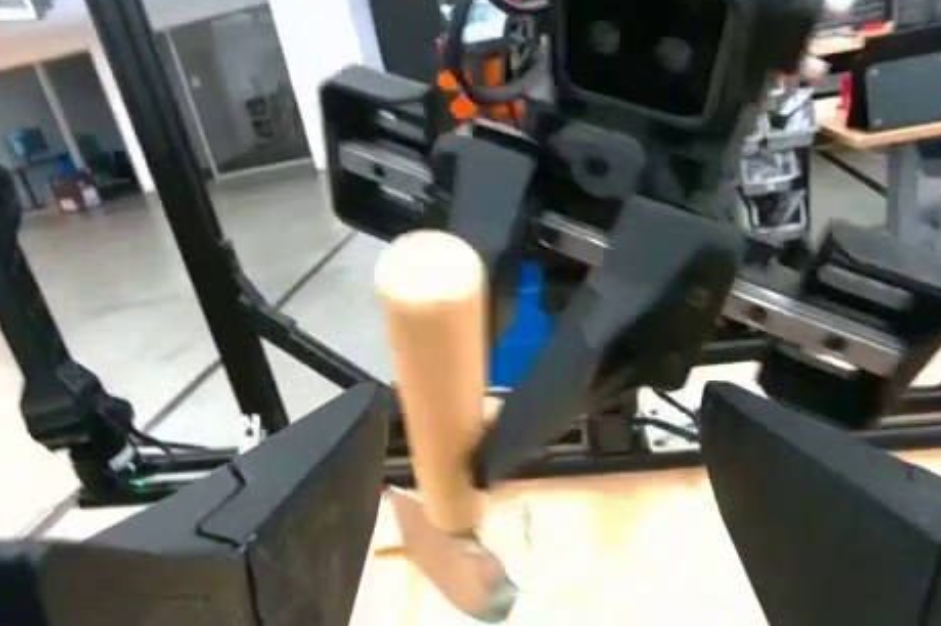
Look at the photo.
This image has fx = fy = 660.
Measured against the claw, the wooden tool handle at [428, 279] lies left.
